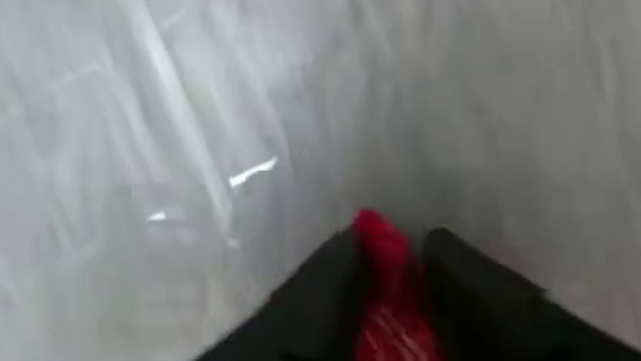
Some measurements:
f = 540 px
Depth reading at the spot at pixel (37, 112)?
Answer:
approx. 10.4 cm
Compute the depth of the spot at pixel (595, 174) in camera coordinates.
Answer:
approx. 10.0 cm
How far is the spot at pixel (224, 131) from me, looking through this camera?
Answer:
approx. 10.3 cm
Report the depth value at the spot at pixel (484, 139).
Answer:
approx. 10.0 cm
please estimate depth for the spot at pixel (244, 211)
Answer:
approx. 10.4 cm
Please tell me the depth of the spot at pixel (37, 104) as seen from the camera.
Answer:
approx. 10.4 cm
Need depth of the spot at pixel (444, 55) from the camera.
Answer:
approx. 9.9 cm
